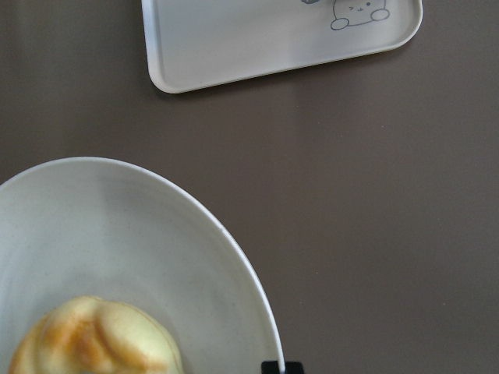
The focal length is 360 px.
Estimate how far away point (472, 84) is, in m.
0.351
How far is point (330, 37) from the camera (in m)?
0.385
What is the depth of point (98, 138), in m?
0.466
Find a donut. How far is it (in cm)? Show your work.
Pixel: (96, 335)
Endpoints: (26, 335), (170, 335)
Apparent size = 170 - 26 = 144 px
True size ~ 7.6 cm
Depth = focal length * true size / apparent size = 360 * 7.6 / 144 = 19.0 cm
